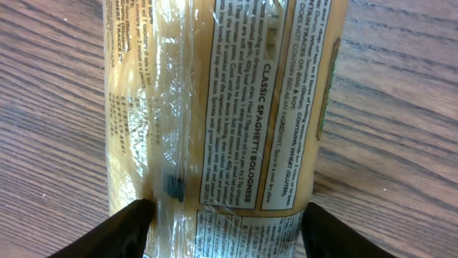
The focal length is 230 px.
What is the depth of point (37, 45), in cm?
11.0
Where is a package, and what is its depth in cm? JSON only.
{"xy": [220, 64], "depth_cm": 6.6}
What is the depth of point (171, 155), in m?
0.079
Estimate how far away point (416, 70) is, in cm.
8.9
